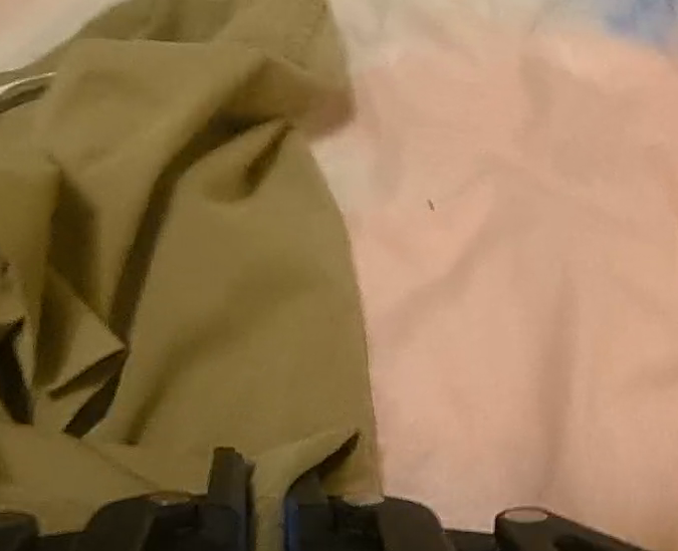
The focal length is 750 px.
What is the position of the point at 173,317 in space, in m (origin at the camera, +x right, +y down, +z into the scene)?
(-0.035, 0.009, 0.156)

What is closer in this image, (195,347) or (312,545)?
(312,545)

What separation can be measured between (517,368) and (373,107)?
10.2 centimetres

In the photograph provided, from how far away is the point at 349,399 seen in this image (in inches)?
5.85

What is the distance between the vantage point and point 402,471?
14.9cm

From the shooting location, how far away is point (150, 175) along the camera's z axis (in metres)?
0.170

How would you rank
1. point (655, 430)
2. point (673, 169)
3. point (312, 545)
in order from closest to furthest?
point (312, 545)
point (655, 430)
point (673, 169)

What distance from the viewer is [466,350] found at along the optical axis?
164mm

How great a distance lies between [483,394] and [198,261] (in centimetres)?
6.9

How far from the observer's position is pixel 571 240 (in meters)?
0.177

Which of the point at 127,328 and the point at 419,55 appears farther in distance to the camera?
the point at 419,55

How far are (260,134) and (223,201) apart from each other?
0.100 ft

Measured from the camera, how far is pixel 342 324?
154mm

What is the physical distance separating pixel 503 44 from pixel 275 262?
0.124 m

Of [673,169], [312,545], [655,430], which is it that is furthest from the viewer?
[673,169]

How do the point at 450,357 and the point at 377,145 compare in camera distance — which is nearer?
the point at 450,357

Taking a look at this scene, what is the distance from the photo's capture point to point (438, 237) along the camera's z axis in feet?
0.614

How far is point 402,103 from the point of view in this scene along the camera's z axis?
0.735 feet

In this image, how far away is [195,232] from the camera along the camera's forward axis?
0.552ft

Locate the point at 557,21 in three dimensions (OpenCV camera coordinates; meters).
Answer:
(0.076, -0.086, 0.237)

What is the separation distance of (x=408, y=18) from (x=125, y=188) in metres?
0.135

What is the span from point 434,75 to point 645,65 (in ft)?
0.223

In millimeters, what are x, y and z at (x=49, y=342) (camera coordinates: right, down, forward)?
(-63, 15, 155)
